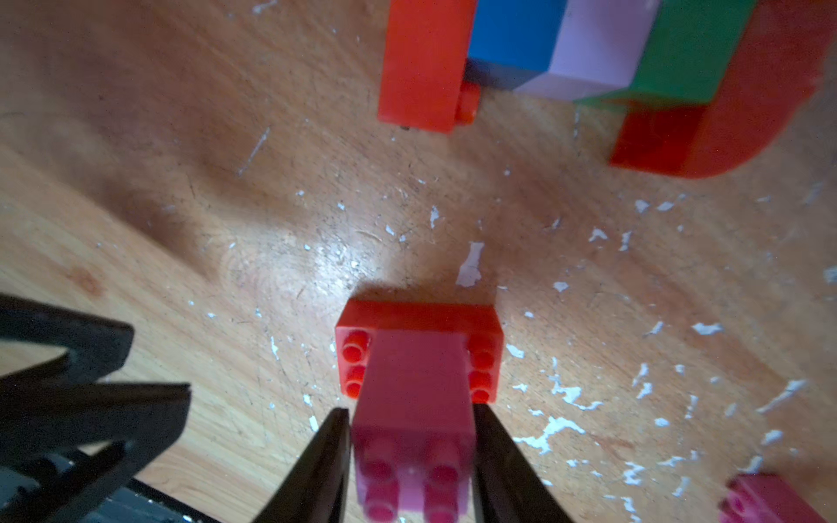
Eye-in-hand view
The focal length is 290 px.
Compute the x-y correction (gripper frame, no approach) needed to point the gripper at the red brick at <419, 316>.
0.3 centimeters right, 1.4 centimeters up

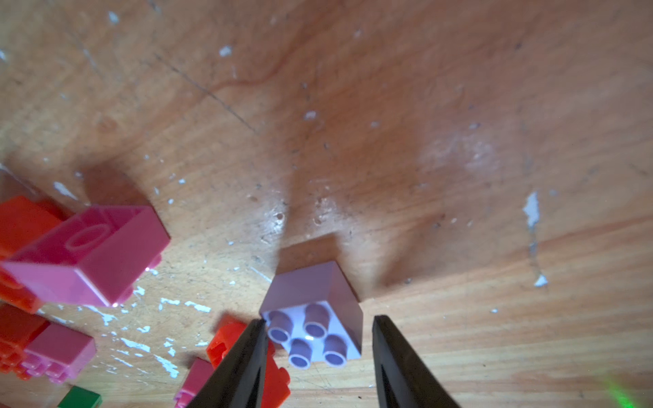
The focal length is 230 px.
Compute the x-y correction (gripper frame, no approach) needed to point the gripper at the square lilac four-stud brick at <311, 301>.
0.4 centimeters left, 2.0 centimeters up

